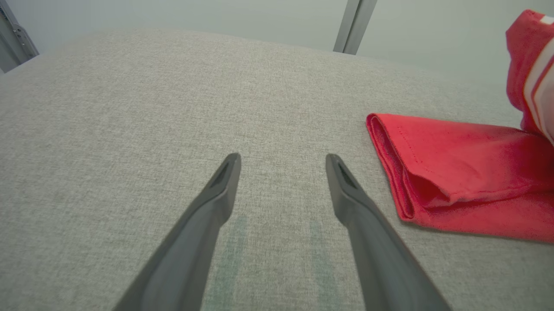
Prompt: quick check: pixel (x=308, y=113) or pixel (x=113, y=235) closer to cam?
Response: pixel (x=113, y=235)

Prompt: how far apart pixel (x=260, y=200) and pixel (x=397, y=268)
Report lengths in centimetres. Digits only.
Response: 10.0

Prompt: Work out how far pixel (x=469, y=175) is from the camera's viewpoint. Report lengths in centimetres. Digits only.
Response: 15.3

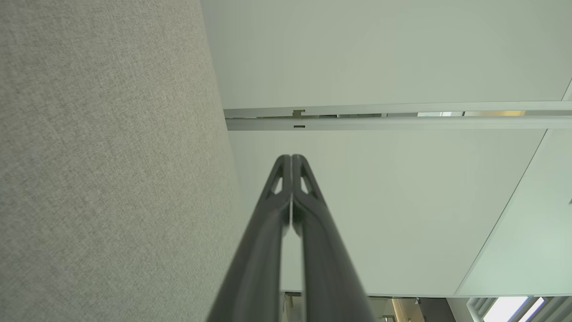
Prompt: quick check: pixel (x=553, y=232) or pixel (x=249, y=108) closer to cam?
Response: pixel (x=249, y=108)

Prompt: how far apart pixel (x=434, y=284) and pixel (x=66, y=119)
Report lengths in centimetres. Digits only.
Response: 132.8

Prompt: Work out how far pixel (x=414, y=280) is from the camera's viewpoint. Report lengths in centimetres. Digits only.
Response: 106.0

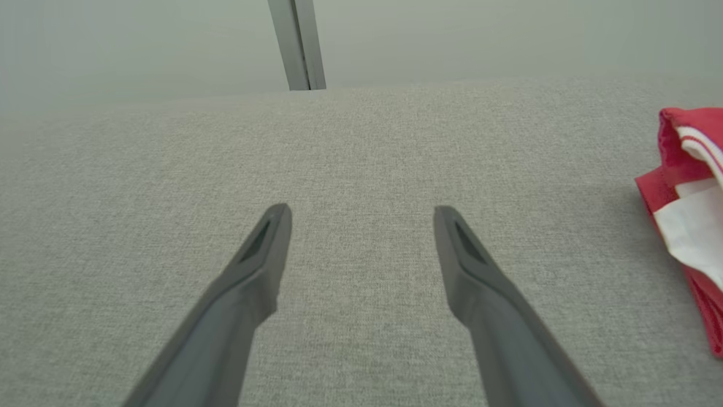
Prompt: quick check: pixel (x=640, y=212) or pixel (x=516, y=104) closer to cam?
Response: pixel (x=640, y=212)

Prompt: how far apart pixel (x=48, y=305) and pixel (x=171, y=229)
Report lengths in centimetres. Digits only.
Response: 8.1

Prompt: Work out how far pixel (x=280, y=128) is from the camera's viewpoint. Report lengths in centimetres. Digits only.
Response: 33.6

